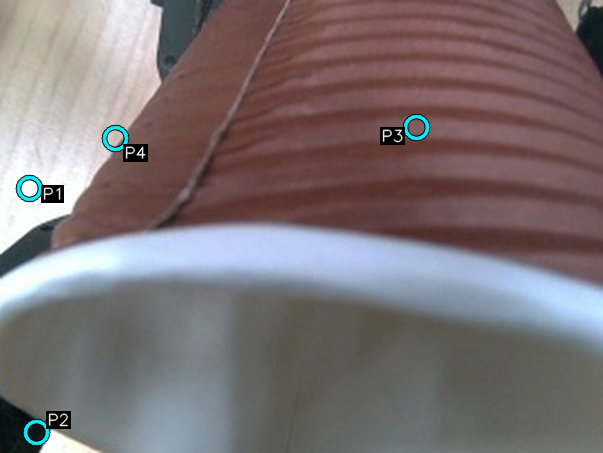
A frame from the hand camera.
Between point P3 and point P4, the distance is 13.6 cm.
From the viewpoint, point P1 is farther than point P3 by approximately 10.5 cm.
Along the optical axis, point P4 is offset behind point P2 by 8.5 cm.
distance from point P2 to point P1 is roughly 9.9 cm
